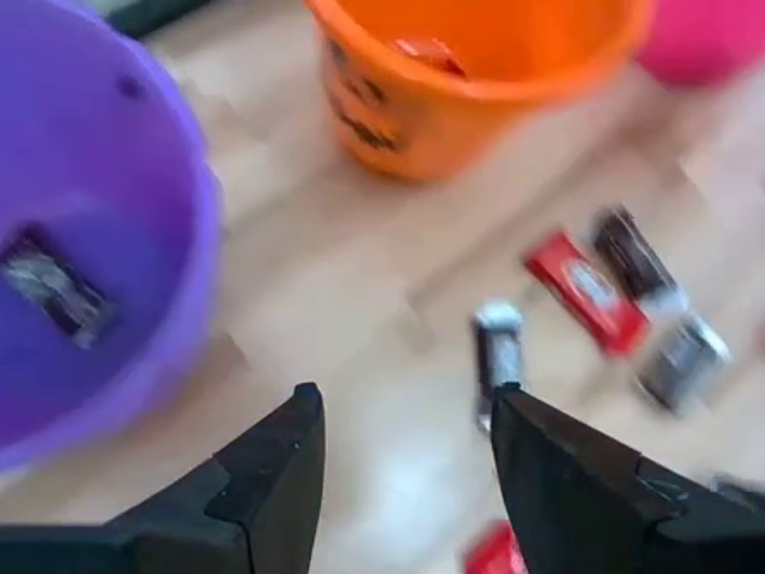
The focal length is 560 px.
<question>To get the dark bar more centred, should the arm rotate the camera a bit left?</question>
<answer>Yes</answer>
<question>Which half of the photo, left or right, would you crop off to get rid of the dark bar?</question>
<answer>Left</answer>
